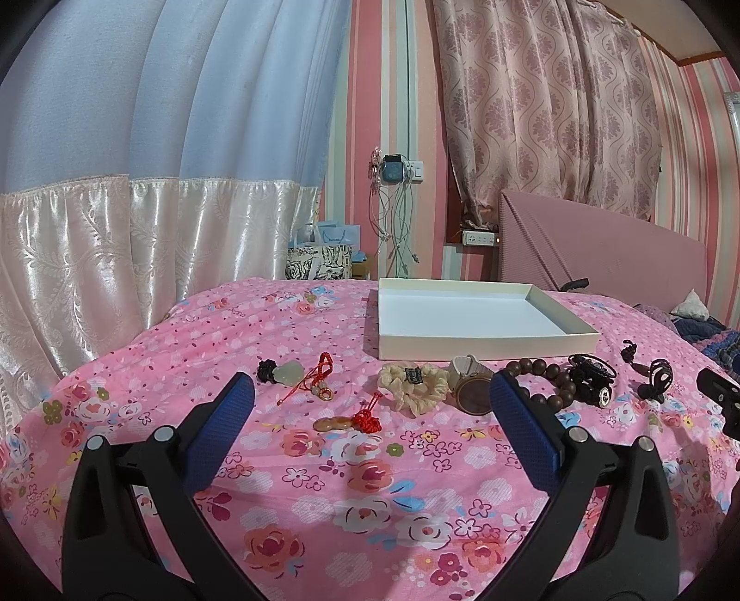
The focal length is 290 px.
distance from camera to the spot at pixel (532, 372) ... 29.6cm.
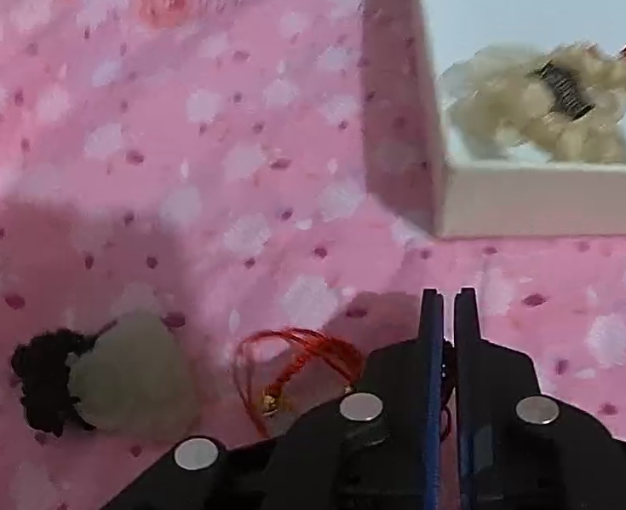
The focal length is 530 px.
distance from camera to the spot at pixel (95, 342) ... 13.3cm.
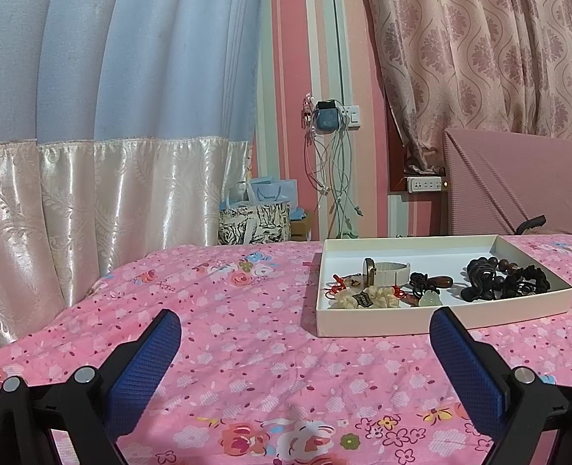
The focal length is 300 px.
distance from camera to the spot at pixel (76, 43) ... 30.9cm.
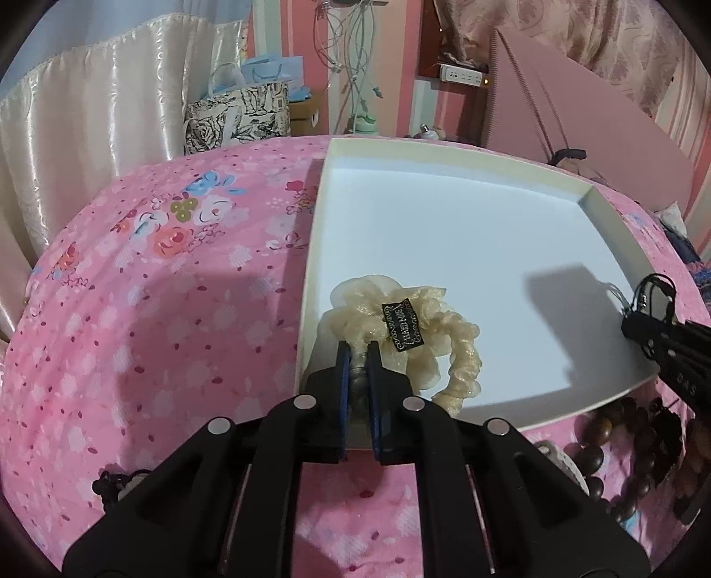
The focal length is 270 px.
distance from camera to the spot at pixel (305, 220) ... 20.5cm.
